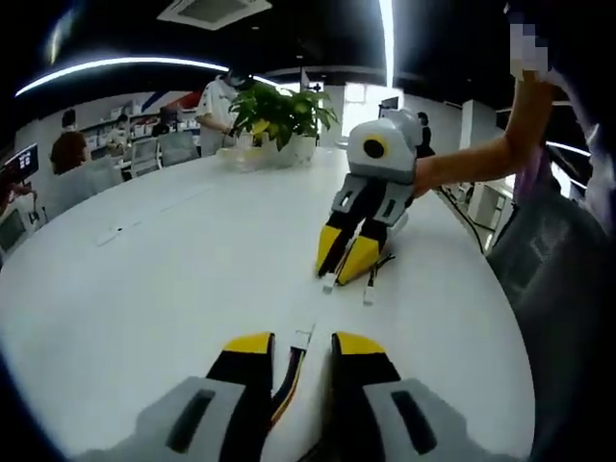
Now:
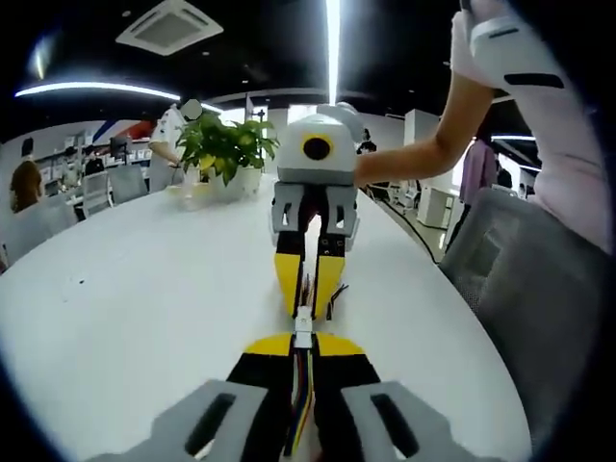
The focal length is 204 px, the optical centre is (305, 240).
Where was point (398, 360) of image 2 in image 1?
[434, 348]
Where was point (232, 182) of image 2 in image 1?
[285, 148]
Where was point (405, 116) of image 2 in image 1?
[463, 106]
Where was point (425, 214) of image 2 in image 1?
[476, 211]
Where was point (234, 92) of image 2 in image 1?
[288, 67]
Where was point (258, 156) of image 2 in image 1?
[313, 126]
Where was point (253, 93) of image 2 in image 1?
[308, 69]
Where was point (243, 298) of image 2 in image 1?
[283, 256]
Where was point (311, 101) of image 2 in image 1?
[368, 80]
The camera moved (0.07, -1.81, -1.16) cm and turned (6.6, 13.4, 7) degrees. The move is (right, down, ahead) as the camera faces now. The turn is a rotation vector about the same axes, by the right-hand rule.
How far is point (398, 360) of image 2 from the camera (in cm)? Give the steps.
Match in image 1: (434, 348)
Lens distortion: too large to triangulate
Depth by eye: about 14.6 cm
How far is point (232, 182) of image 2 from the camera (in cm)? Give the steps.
Match in image 1: (285, 148)
Lens distortion: too large to triangulate
Depth by eye: about 63.8 cm
